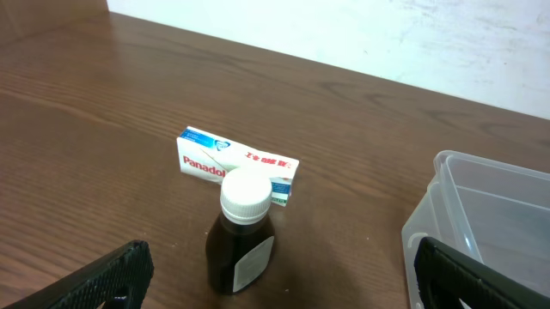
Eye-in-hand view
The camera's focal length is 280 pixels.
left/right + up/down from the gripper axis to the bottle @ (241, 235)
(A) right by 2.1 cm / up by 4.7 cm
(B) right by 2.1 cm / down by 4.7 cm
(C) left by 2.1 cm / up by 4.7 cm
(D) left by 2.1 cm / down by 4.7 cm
(D)
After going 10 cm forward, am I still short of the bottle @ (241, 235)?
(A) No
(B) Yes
(A)
